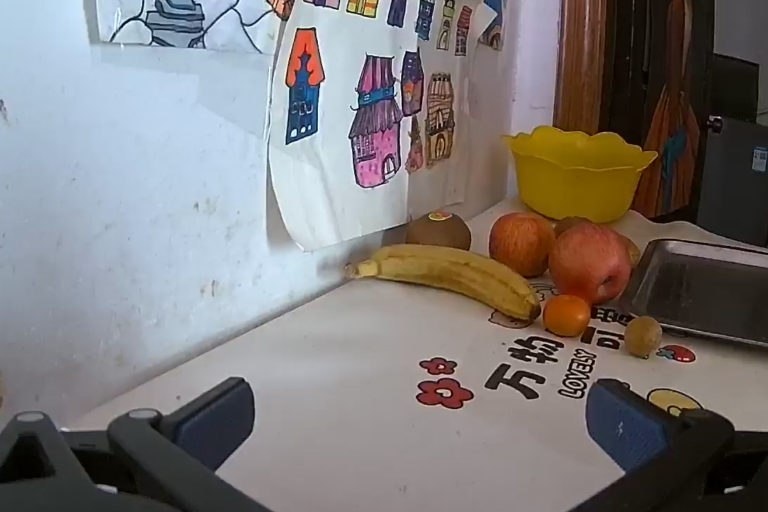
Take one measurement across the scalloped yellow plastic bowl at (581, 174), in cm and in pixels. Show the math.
Real span ≈ 16.7 cm
Edges: (515, 168), (639, 182)
Span in pixels = √((639 - 515)² + (182 - 168)²) = 125 px
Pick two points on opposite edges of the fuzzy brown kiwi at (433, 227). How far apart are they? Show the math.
Real span ≈ 5.9 cm
Edges: (406, 225), (470, 232)
Span in pixels = √((470 - 406)² + (232 - 225)²) = 64 px
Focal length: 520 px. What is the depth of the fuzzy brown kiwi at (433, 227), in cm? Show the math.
Distance from the camera = focal length × real span / span in pixels = 520 × 5.9 / 64 = 47.9 cm
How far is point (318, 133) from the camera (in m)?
0.360
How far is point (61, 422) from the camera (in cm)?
20.1
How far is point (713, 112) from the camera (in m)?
2.066
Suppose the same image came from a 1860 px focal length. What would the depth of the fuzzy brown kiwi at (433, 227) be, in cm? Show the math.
Distance from the camera = focal length × real span / span in pixels = 1860 × 5.9 / 64 = 171.5 cm
